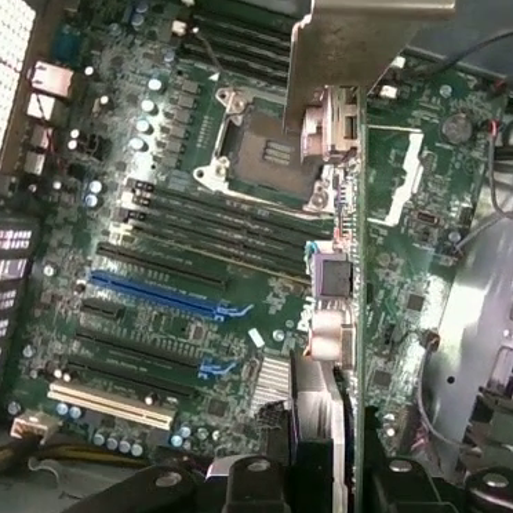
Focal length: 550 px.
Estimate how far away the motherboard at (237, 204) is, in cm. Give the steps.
True size ≈ 30.5 cm
Edges: (173, 448), (287, 18)
Size in pixels = √((287 − 173)² + (448 − 18)²) = 445 px
Depth = focal length × true size ÷ size in pixels = 550 × 30.5 ÷ 445 = 37.7 cm
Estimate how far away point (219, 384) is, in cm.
38.2
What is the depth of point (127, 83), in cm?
36.9
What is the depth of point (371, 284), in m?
0.382
